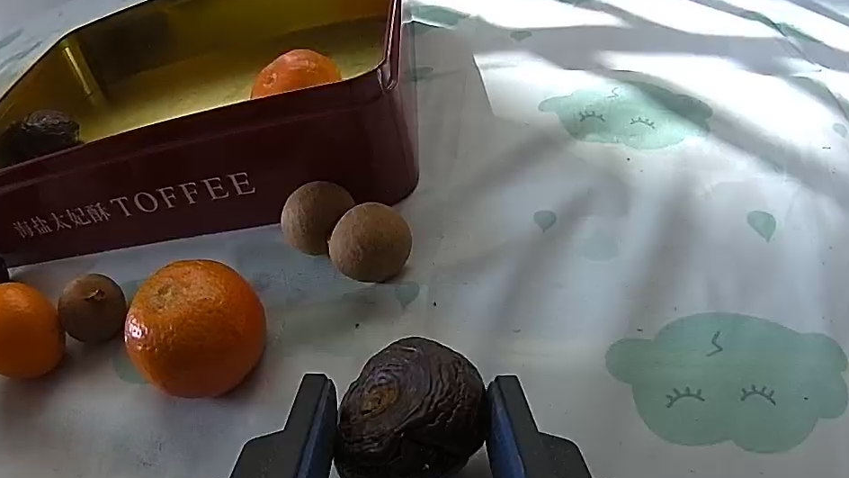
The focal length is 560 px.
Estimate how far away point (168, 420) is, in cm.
14.8
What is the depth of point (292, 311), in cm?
16.9
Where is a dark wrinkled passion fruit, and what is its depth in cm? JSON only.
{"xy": [411, 425], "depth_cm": 10.7}
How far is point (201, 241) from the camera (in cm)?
20.1
